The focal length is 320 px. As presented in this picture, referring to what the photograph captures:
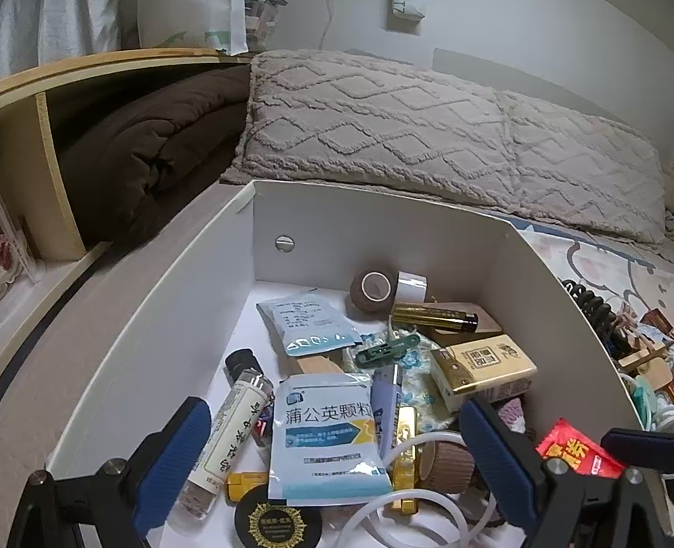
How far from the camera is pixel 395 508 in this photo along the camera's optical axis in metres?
0.15

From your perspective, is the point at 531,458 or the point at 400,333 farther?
the point at 400,333

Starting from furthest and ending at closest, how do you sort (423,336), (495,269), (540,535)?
(495,269) > (423,336) > (540,535)

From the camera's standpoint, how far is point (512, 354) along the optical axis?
0.21 m

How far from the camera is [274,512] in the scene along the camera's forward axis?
0.12m

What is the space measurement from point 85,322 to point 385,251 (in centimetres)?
34.8

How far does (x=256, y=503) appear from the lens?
129 millimetres

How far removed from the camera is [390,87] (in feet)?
2.06

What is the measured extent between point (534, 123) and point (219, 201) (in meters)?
0.81

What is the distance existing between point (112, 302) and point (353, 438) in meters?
0.32

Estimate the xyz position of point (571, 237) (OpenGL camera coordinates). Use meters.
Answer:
(0.468, 0.088, -0.499)

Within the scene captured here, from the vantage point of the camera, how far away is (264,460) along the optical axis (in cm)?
17.3

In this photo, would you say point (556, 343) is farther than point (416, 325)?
No

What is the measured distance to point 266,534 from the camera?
0.385 feet

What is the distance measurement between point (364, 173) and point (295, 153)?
148 mm

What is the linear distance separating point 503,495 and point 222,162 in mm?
682

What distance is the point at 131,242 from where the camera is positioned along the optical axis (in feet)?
1.26

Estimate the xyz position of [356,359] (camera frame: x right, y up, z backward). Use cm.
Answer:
(1.5, -6.5, -23.5)

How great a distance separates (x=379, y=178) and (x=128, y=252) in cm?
48.7

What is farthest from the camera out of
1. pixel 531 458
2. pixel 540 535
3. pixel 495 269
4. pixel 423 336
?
pixel 495 269

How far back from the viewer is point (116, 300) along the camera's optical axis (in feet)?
1.01

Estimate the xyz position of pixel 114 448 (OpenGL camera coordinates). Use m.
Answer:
(-0.095, -0.070, -0.092)

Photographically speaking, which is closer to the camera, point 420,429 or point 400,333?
point 420,429
